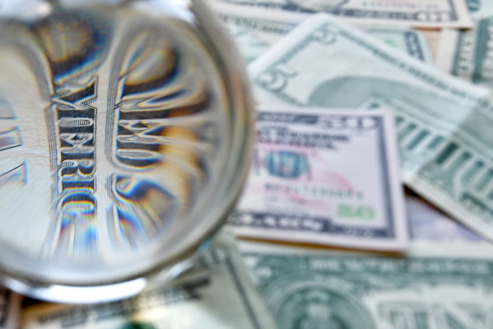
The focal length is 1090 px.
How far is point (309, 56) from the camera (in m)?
0.517
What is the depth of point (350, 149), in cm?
47.3
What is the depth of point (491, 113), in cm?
49.3
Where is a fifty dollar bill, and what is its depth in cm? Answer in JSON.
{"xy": [325, 179], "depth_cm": 46.3}
